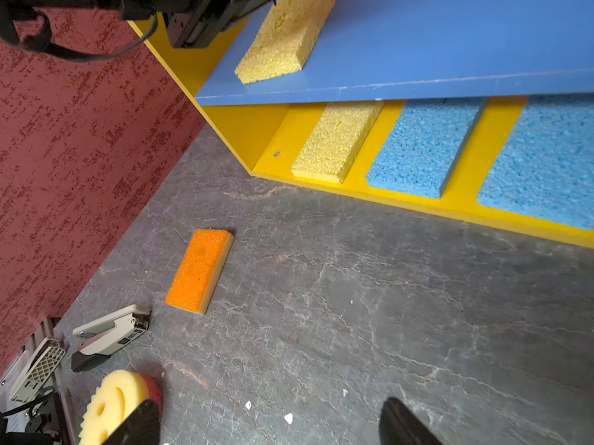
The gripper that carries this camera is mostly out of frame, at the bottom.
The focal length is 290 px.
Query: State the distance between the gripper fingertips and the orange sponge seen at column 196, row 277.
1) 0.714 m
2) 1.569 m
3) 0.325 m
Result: 3
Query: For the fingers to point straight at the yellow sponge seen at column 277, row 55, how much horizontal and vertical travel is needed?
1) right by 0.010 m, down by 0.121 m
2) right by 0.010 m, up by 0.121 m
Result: 2
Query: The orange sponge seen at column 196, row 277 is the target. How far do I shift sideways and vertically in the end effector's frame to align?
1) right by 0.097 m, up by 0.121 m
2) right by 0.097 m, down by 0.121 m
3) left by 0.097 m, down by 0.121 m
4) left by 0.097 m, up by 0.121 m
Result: 3
